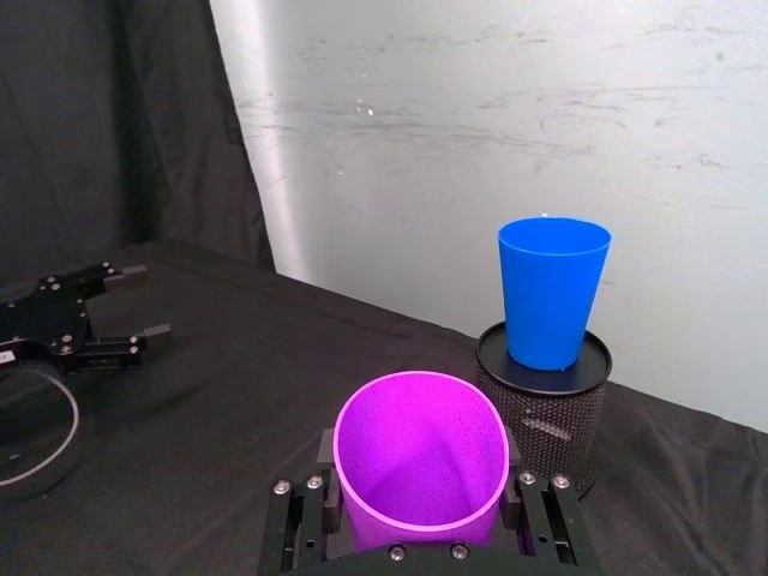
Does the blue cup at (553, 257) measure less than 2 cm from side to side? no
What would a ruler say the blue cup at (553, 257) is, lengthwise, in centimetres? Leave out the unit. 10
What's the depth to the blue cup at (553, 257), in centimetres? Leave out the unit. 25
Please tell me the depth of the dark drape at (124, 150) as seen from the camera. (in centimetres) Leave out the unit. 79
